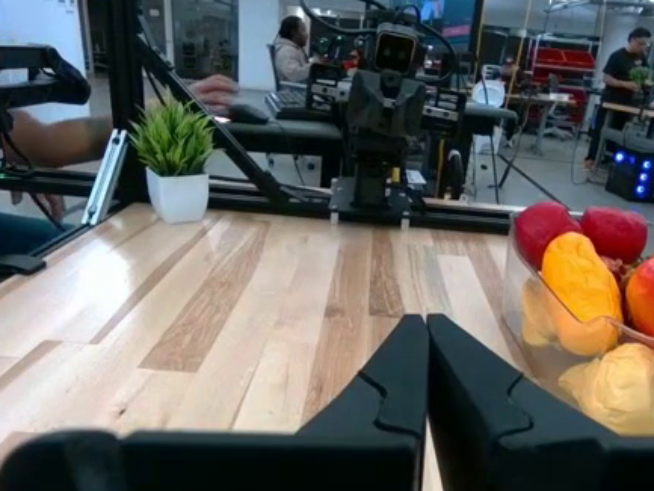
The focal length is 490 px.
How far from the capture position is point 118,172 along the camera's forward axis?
2.350 ft

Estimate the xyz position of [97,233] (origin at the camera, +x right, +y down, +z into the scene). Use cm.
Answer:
(-27.8, -1.5, 63.3)

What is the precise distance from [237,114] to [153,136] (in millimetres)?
539

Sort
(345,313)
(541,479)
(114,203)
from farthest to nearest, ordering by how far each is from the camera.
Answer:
(114,203) → (345,313) → (541,479)

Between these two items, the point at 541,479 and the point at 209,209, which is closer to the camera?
the point at 541,479

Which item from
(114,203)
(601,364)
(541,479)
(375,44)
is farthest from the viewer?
(114,203)

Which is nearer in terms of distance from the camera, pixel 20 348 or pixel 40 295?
pixel 20 348

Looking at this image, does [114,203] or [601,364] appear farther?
[114,203]

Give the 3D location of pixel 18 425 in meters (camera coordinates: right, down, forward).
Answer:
(-0.191, 0.112, 0.325)

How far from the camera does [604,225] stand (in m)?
0.44

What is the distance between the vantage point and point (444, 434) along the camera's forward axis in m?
0.08

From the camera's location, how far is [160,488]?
0.124 ft

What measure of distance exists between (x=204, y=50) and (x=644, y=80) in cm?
394.2

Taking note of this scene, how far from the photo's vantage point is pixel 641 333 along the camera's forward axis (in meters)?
0.31

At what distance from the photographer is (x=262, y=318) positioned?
46.3 centimetres

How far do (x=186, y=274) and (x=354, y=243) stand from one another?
0.22m

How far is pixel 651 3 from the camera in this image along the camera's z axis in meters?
4.19

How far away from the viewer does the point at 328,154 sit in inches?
47.07

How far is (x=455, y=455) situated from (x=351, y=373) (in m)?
0.32

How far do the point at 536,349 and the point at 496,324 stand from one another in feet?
0.21

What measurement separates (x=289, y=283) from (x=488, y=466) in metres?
0.48

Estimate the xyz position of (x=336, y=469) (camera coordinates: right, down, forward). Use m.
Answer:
(0.001, 0.016, 0.036)

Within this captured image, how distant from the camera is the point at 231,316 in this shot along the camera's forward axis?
18.23 inches
